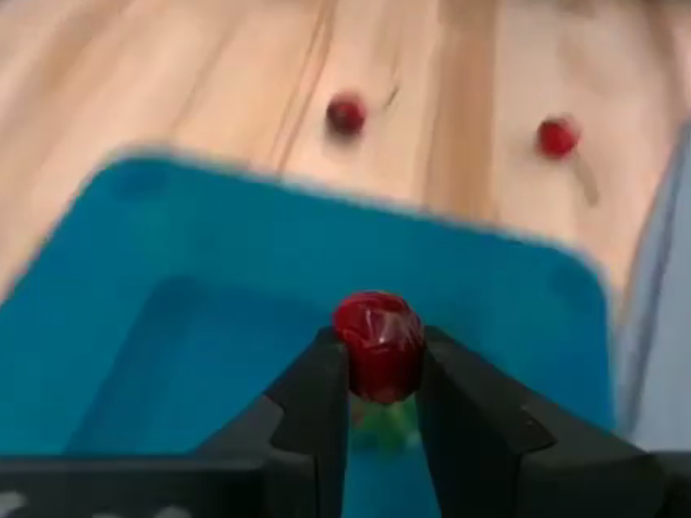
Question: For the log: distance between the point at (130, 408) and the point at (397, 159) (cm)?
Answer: 18.7 centimeters

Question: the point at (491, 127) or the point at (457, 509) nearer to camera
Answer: the point at (457, 509)

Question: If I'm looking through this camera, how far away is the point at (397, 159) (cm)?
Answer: 29.7 centimeters

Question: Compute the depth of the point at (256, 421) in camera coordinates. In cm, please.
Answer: 6.6 centimeters

